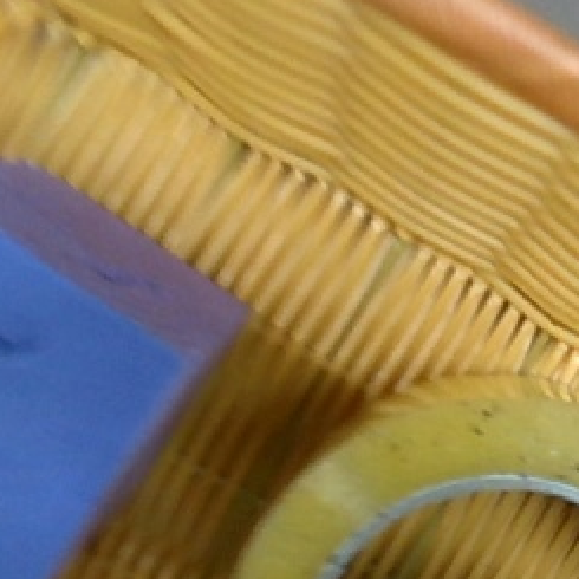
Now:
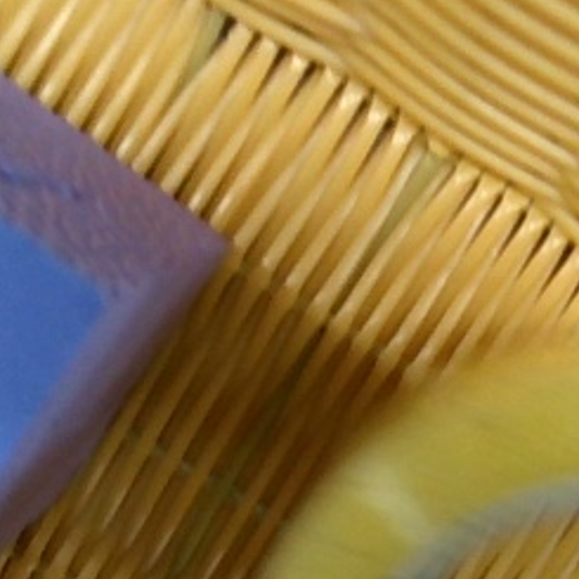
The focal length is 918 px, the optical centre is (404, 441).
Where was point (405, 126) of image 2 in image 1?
[380, 220]
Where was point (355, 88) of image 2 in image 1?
[342, 194]
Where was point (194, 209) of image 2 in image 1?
[224, 285]
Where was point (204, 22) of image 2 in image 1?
[228, 149]
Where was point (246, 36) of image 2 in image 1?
[260, 159]
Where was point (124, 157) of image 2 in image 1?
[172, 248]
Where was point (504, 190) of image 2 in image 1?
[455, 264]
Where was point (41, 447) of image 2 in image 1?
[133, 463]
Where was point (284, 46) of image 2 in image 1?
[288, 165]
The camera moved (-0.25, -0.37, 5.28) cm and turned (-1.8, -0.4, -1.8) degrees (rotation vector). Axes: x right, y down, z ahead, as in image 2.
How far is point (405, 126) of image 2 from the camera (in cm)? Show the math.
Same point in image 1: (380, 220)
Lens distortion: small
With the camera's turn undone = (380, 220) rotated by (1.8, 0.4, 1.8) degrees = (394, 189)
Disparity in y = 189 - 126 = 63 px
Pixels from centre = 189 - 441 = -252 px
Depth = (focal length * move down - pixels from centre * move ahead) / disparity = (918 * (-0.37) - (-252) * 5.28) / 63 = (-339.66 - (-1330.56)) / 63 = 990.9 / 63 = 15.7 cm
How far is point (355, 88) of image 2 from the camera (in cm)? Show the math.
Same point in image 1: (342, 194)
Lens distortion: small
With the camera's turn undone = (342, 194) rotated by (1.8, 0.4, 1.8) degrees = (356, 161)
Disparity in y = 161 - 88 = 73 px
Pixels from centre = 161 - 441 = -280 px
Depth = (focal length * move down - pixels from centre * move ahead) / disparity = (918 * (-0.37) - (-280) * 5.28) / 73 = (-339.66 - (-1478.4)) / 73 = 1138.74 / 73 = 15.6 cm
